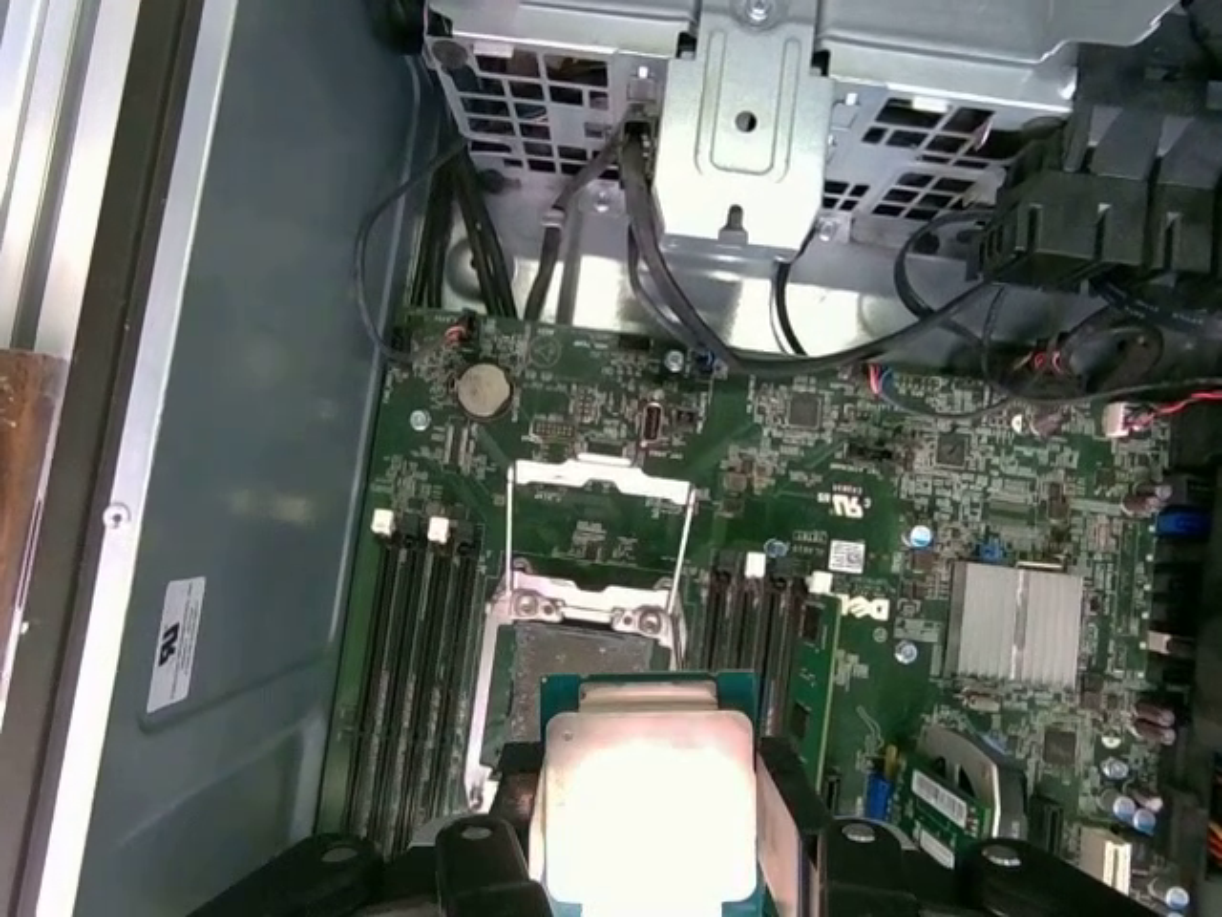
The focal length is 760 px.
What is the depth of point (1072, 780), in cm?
28.1
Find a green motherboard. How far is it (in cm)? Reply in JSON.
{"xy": [833, 543], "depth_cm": 28.8}
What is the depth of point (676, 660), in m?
0.282
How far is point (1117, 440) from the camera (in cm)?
29.1
